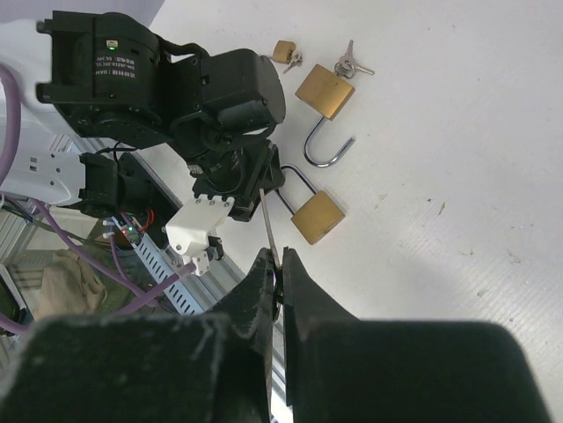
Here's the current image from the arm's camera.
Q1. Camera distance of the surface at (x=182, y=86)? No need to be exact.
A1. The surface at (x=182, y=86) sits about 0.26 m away.

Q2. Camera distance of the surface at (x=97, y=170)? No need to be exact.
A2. The surface at (x=97, y=170) sits about 0.47 m away.

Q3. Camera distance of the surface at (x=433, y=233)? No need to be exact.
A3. The surface at (x=433, y=233) sits about 0.39 m away.

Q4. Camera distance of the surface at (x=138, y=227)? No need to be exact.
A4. The surface at (x=138, y=227) sits about 0.60 m away.

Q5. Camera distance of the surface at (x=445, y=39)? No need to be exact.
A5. The surface at (x=445, y=39) sits about 0.40 m away.

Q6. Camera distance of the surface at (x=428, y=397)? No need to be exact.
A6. The surface at (x=428, y=397) sits about 0.03 m away.

